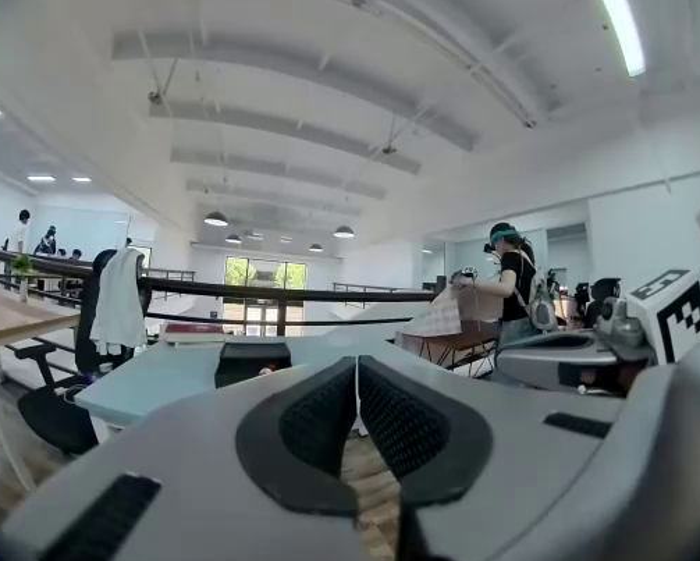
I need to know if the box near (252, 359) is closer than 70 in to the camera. yes
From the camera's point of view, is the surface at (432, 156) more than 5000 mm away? no
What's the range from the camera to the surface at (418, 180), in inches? 187.4 in
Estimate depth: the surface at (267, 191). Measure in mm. 5672 mm
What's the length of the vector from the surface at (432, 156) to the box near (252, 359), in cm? 475.9 cm
